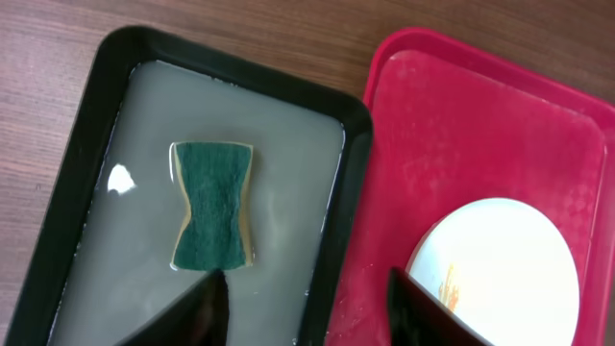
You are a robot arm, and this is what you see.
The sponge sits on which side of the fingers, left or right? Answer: Left.
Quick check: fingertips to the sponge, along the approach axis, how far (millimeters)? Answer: About 123 mm.
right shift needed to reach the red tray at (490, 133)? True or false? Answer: True.
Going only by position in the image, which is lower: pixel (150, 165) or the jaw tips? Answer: The jaw tips.
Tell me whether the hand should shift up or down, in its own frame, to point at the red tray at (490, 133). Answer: Down.
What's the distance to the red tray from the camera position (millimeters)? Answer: About 299 mm.
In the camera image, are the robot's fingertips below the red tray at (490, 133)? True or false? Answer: True.
